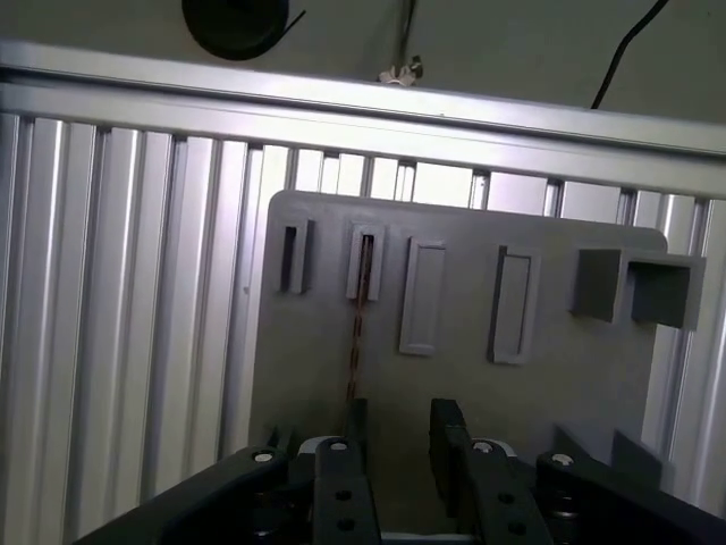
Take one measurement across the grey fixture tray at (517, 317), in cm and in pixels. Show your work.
True size ≈ 20.6 cm
Opposite edges: (257, 352), (647, 392)
Apparent size = √((647 - 257)² + (392 - 352)²) = 392 px
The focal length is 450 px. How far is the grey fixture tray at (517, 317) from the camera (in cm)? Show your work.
Depth = focal length × true size / apparent size = 450 × 20.6 / 392 = 23.6 cm
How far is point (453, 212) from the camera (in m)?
0.23
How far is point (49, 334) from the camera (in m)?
0.24
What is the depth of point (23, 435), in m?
0.24
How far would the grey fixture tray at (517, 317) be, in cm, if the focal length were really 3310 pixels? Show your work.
Depth = focal length × true size / apparent size = 3310 × 20.6 / 392 = 173.9 cm
